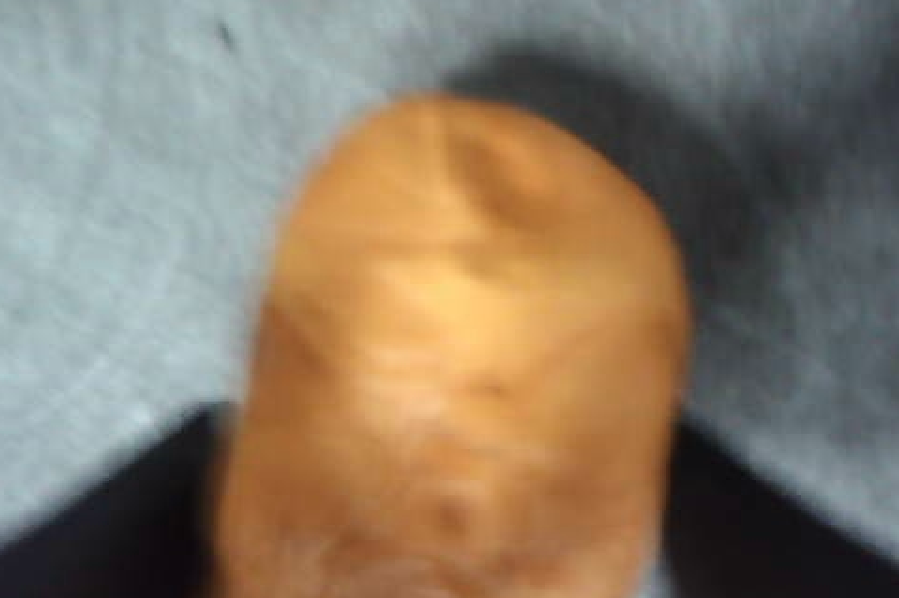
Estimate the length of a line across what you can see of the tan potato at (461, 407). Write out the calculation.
True size ≈ 4.6 cm
Edges: (252, 372), (671, 444)
Size in pixels = √((671 - 252)² + (444 - 372)²) = 425 px
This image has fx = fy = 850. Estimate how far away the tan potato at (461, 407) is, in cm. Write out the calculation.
Distance = focal length · true size / size in pixels = 850 · 4.6 / 425 = 9.2 cm
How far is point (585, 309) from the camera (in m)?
0.09
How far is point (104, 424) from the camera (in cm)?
15.4
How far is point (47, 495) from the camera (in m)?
0.16
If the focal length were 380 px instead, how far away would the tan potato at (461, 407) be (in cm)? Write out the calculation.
Distance = focal length · true size / size in pixels = 380 · 4.6 / 425 = 4.1 cm
